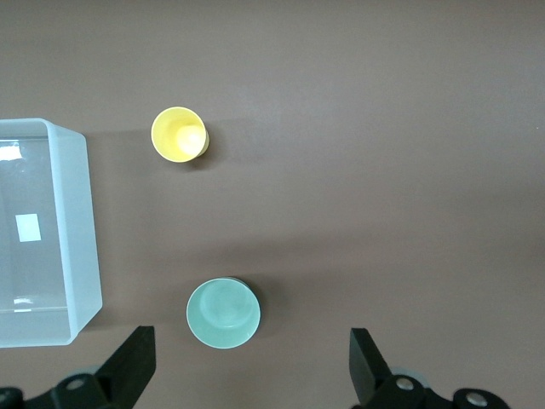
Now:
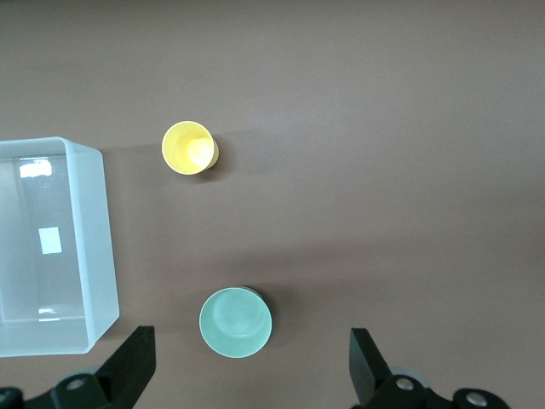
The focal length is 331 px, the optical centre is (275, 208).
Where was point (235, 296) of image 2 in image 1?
[223, 286]
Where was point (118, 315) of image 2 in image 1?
[101, 306]
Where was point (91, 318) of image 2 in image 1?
[74, 308]
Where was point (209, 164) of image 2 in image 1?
[200, 152]
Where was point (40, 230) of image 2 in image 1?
[17, 217]
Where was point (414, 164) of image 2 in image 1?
[404, 158]
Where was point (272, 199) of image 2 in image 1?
[263, 190]
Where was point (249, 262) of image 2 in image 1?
[237, 253]
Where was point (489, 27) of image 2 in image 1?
[481, 25]
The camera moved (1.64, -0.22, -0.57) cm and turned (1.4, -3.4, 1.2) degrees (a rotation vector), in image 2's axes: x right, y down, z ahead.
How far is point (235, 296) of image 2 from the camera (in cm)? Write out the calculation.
Match in image 1: (223, 286)
Lens distortion: small
Corrected for the turn = (223, 286) rotated by (-1.4, 3.4, -1.2) degrees = (244, 295)
Disparity in x = 244 - 235 = 9 px, too small to triangulate
Estimated depth: about 57.6 cm
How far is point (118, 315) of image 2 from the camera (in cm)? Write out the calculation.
Match in image 1: (101, 306)
Lens distortion: small
Corrected for the turn = (101, 306) rotated by (-1.4, 3.4, -1.2) degrees = (126, 315)
Disparity in x = 126 - 118 = 8 px, too small to triangulate
Estimated depth: about 58.7 cm
